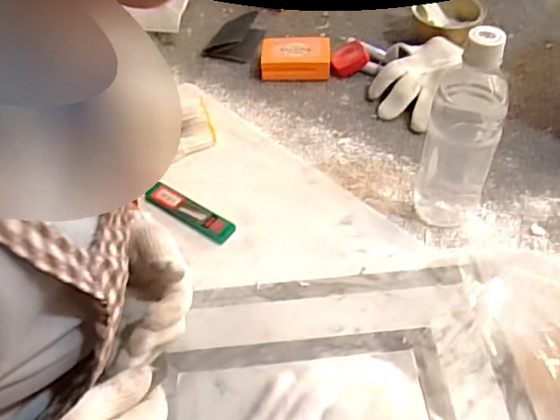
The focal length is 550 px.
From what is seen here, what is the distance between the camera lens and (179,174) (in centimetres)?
62.4

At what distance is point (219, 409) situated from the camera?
1.454ft

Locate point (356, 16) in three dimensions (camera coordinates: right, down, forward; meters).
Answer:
(0.119, -0.301, 0.862)

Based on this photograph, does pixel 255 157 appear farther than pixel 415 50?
No

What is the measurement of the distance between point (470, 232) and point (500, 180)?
9.0cm

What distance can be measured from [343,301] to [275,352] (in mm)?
77

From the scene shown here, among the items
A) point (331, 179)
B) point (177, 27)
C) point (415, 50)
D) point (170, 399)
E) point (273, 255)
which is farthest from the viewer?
point (177, 27)

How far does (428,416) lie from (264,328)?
0.155 meters

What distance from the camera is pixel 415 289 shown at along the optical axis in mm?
509

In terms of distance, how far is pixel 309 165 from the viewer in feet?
2.113

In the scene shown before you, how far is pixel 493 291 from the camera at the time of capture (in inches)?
19.41

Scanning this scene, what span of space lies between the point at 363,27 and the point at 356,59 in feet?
0.413

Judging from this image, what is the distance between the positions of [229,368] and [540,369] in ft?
0.839

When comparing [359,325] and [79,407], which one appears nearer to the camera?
[79,407]

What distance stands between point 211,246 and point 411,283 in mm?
201

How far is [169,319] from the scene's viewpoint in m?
0.431

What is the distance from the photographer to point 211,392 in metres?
0.454

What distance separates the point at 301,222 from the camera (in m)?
0.587

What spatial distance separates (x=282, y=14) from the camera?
866 mm

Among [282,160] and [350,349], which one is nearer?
[350,349]

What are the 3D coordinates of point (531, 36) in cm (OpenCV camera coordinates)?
(36.4, -25.1, 80.1)

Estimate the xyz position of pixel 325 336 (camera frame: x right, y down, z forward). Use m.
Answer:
(0.039, 0.109, 0.481)

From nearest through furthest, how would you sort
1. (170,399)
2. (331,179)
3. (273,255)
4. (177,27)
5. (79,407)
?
(79,407)
(170,399)
(273,255)
(331,179)
(177,27)
